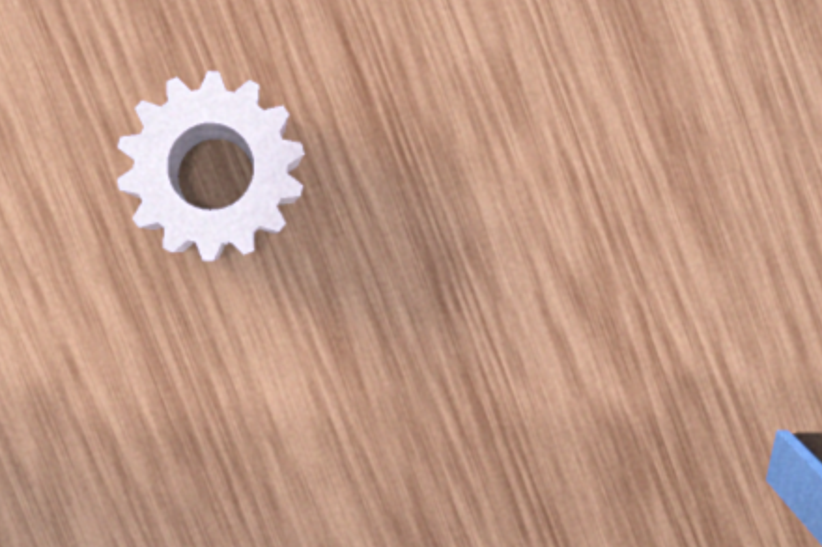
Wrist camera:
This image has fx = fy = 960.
fingertips to the gear @ column 191, row 129 under 3 inches?

yep

What's the lateral misalignment of the surface at column 111, row 12 relative to the jaws? I need it in inches. Number only. Count right as positive.

-1.5

Check whether the surface at column 538, row 346 sits less than 0.9 inches away from the jaw tips.

nope

